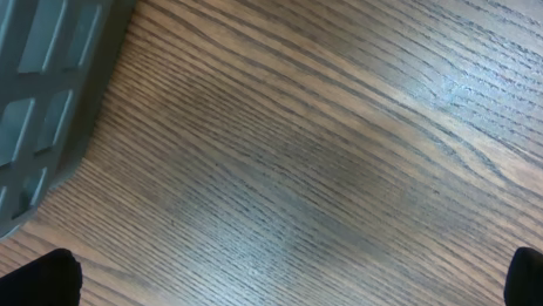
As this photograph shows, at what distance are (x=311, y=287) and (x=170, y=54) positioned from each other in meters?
0.14

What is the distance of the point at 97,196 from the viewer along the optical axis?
0.22 m

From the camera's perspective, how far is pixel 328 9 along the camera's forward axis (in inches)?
6.86

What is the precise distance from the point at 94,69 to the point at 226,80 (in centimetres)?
6.1

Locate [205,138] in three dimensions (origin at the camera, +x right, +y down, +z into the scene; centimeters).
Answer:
(-3.4, -0.7, 19.9)

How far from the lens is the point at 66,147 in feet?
0.61

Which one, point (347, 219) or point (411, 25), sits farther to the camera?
point (347, 219)

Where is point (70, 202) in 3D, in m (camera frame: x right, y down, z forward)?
(-0.116, 0.028, 0.225)

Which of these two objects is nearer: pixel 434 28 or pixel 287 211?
pixel 434 28

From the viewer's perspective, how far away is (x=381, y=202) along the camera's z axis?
188 millimetres

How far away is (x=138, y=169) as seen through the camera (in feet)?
0.69

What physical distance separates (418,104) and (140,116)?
0.14 metres

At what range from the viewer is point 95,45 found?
0.16 m

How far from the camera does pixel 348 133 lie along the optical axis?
18.4cm

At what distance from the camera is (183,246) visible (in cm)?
21.6

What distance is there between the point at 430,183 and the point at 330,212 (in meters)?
0.05

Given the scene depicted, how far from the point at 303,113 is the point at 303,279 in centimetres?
8.9

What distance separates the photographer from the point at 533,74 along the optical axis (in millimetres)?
163

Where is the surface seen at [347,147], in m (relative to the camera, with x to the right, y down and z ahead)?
(0.037, -0.003, 0.186)

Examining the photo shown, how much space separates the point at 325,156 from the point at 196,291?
0.354 feet

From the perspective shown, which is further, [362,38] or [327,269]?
[327,269]
